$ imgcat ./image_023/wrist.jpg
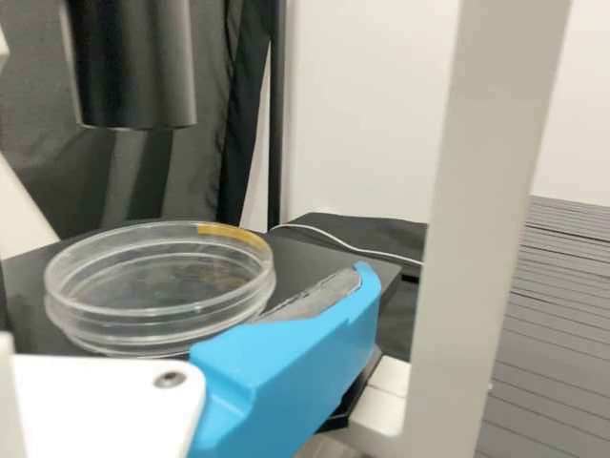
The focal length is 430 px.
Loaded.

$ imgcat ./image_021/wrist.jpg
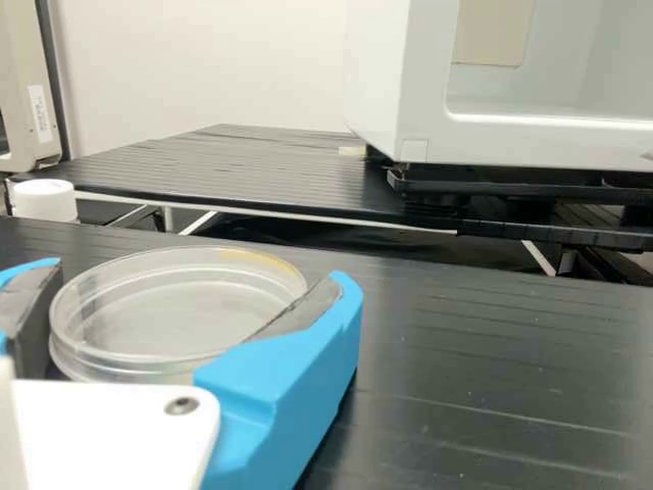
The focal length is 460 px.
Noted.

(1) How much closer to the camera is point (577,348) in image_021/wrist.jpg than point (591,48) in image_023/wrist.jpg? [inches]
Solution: 21.5 in.
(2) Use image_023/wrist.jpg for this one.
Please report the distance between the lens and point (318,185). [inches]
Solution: 43.4 in.
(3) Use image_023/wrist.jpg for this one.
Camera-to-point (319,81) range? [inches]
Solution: 39.8 in.
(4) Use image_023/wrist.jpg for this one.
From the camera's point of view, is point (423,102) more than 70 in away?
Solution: No.
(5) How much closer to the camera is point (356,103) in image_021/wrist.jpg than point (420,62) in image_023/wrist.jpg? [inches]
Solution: 13.8 in.
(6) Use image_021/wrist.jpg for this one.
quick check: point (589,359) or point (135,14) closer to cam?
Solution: Point (589,359).
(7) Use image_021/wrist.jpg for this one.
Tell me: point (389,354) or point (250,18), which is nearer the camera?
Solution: Point (389,354).
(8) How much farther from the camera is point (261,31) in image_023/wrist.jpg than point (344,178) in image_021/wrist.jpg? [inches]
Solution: 21.6 in.
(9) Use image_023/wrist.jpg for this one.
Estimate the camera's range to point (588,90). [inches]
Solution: 29.6 in.
